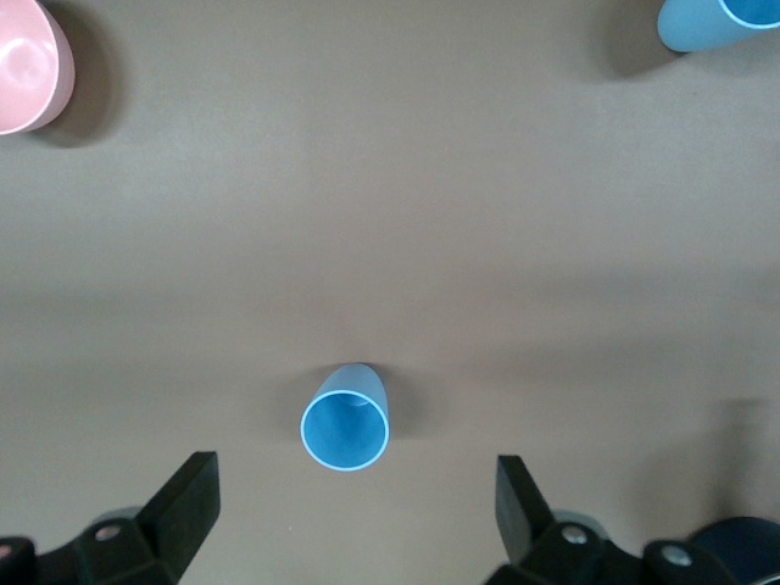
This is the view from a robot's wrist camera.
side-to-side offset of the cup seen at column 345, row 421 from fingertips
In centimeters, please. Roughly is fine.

Probably 4 centimeters left.

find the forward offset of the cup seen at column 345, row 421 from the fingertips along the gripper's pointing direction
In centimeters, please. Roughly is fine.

Something like 32 centimeters.

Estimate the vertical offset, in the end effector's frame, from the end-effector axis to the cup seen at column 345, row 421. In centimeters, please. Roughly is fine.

It's 11 centimeters down in the gripper's frame.

